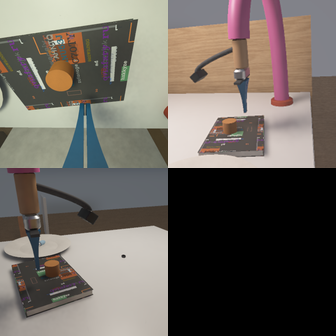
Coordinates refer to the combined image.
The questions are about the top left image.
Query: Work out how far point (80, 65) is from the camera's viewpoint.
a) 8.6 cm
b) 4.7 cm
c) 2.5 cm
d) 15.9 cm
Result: d
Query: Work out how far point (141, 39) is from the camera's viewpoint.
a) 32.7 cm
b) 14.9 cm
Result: b
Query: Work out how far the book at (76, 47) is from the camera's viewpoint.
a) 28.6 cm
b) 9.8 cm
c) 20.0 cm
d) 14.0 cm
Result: d
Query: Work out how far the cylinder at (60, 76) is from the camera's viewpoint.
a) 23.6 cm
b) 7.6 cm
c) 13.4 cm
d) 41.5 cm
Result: c
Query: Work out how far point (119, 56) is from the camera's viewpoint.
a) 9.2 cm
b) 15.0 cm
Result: b
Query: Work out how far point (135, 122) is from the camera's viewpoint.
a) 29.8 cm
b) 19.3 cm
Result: a
